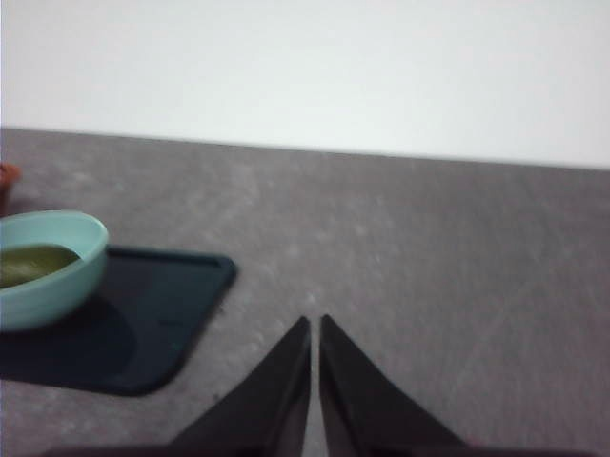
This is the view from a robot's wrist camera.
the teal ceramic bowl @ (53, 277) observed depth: 29 centimetres
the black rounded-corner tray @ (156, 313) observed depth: 34 centimetres
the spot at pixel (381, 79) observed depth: 66 centimetres
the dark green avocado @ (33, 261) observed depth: 31 centimetres
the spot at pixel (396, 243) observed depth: 45 centimetres
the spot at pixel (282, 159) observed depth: 69 centimetres
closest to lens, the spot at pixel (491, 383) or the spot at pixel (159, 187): The spot at pixel (491, 383)
